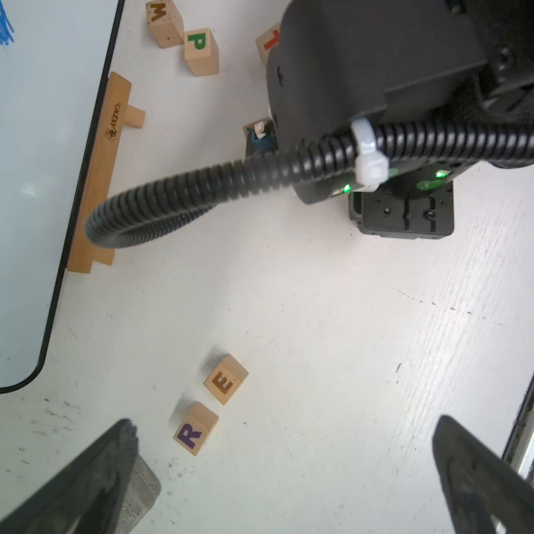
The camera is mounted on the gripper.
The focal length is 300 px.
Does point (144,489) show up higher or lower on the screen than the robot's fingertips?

lower

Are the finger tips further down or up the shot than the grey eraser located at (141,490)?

up

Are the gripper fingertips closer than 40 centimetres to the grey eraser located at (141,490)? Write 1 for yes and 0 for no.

1

